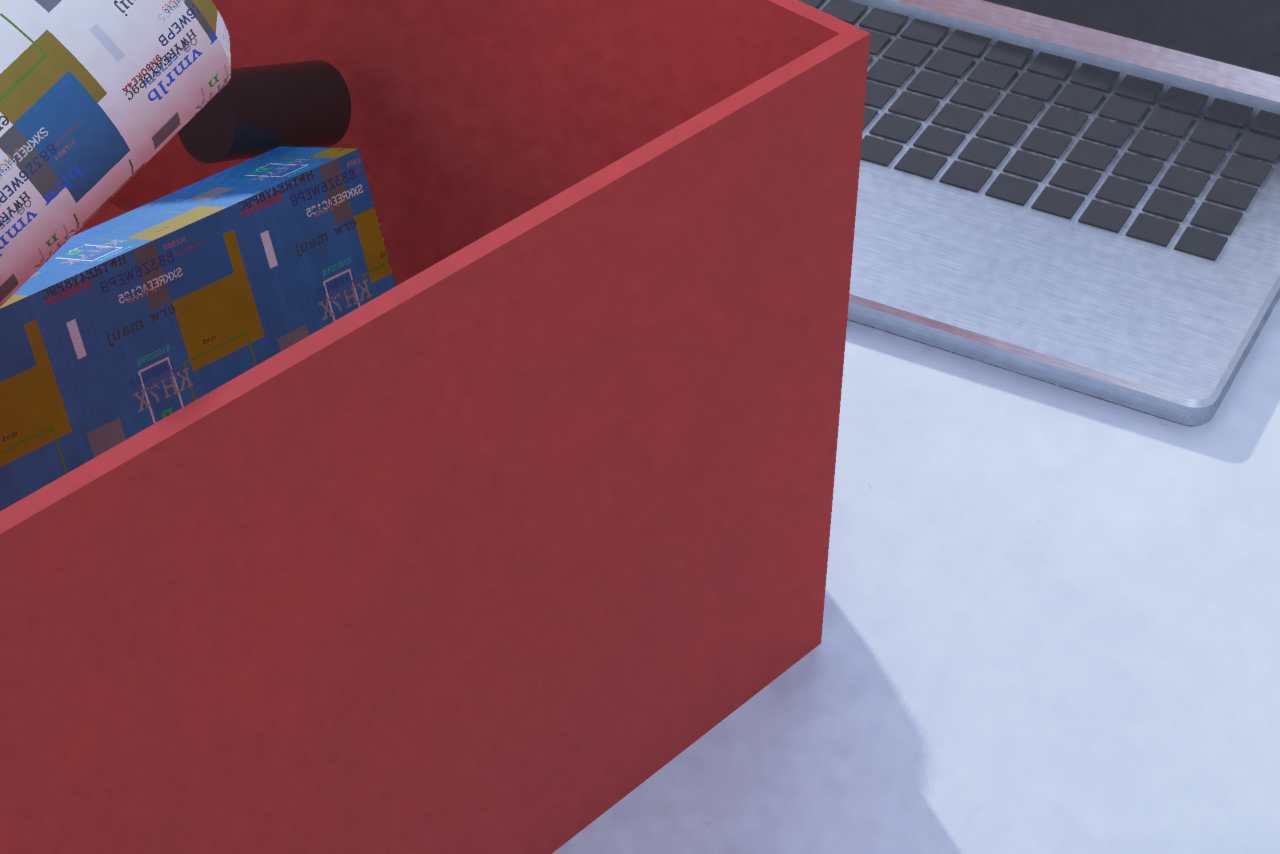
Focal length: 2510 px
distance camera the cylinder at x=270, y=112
about 76.3 cm
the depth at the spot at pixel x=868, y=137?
about 99.8 cm
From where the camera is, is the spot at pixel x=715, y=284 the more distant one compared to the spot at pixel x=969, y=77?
no
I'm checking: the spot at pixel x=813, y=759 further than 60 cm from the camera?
yes
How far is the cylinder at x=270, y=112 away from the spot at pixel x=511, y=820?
about 22.8 cm
